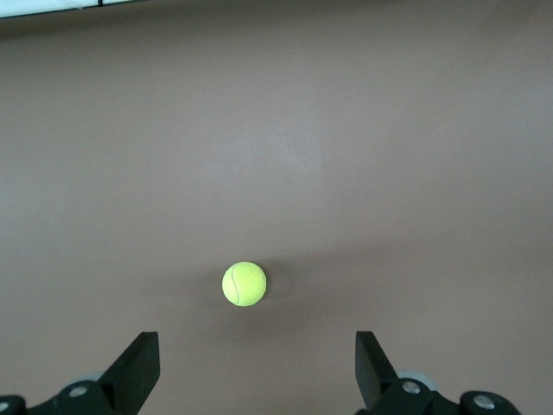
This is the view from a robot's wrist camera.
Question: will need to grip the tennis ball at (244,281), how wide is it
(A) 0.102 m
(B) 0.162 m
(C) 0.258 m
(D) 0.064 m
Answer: D

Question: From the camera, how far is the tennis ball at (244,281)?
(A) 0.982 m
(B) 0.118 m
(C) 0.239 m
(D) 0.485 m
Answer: D

